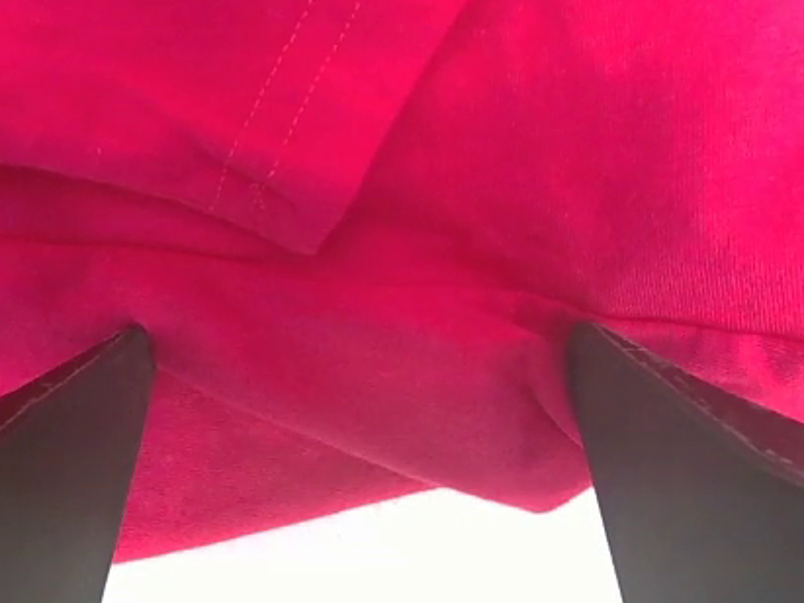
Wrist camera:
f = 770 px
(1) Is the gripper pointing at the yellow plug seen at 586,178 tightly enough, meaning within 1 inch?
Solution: I can't answer that: there isn't a yellow plug in the photo.
(2) Is the gripper lined up with the stitched sleeve hem seen at 323,30 to within 0.79 inches?
Solution: no
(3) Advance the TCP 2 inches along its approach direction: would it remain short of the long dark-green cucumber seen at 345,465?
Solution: I'd need a view that shows the long dark-green cucumber, and this one doesn't.
